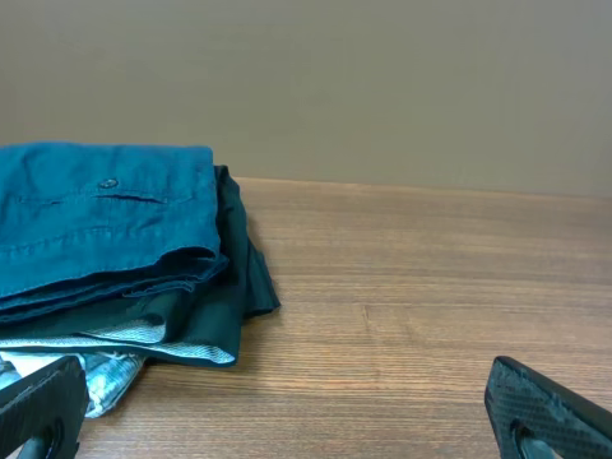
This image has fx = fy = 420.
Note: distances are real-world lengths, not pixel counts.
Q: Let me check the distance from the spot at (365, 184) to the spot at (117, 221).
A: 41 cm
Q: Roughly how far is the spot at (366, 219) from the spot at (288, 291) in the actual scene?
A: 18 cm
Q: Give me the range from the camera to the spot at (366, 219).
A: 53 cm
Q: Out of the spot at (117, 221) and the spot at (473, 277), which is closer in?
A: the spot at (117, 221)
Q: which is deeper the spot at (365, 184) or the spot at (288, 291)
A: the spot at (365, 184)
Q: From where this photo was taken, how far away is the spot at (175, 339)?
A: 26 cm
